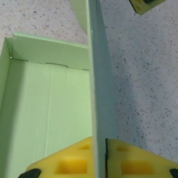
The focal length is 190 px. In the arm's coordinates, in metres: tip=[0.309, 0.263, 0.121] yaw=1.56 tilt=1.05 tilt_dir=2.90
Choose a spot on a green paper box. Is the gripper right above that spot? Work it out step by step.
Green paper box: at (42, 104)
Where the gripper would land: (60, 169)
Error right in the picture: about -0.027 m
Error up in the picture: about 0.063 m
Picture right, in the arm's axes = (cos(yaw), sin(yaw)) = (cos(1.56), sin(1.56)) = (0.011, 1.000)
Picture up, in the arm's axes = (-sin(yaw), cos(yaw)) = (-1.000, 0.011)
Move = error right * picture right + error up * picture up = -0.027 * (0.011, 1.000) + 0.063 * (-1.000, 0.011) = (-0.063, -0.026) m
Goal = tip + move = (0.309, 0.263) + (-0.063, -0.026) = (0.246, 0.237) m
Distance to move = sqrt((-0.063)^2 + (-0.026)^2) = 0.068 m
Lined up (within 0.02 m)? 0.068 >= 0.02, so no
